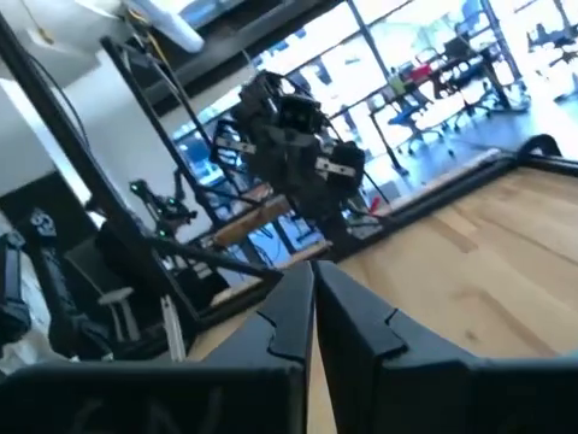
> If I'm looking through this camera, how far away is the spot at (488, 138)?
about 11.4 feet
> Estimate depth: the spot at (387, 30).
about 13.9 feet
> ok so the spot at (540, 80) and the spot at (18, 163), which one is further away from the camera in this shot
the spot at (540, 80)
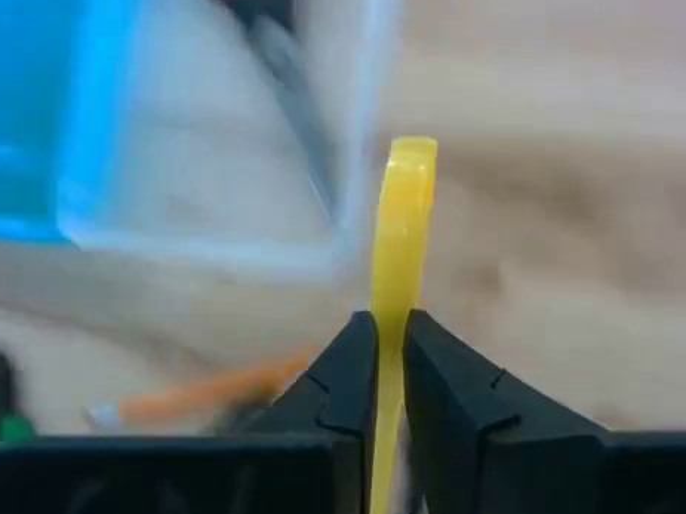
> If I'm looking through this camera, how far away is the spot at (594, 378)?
about 0.6 feet
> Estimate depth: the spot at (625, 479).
about 0.1 feet
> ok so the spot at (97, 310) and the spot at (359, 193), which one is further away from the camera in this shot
the spot at (97, 310)
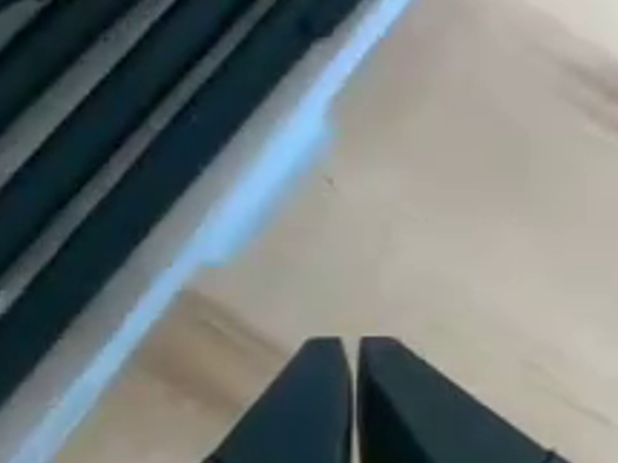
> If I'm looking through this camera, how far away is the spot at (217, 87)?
about 0.5 feet
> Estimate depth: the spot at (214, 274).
about 0.5 feet
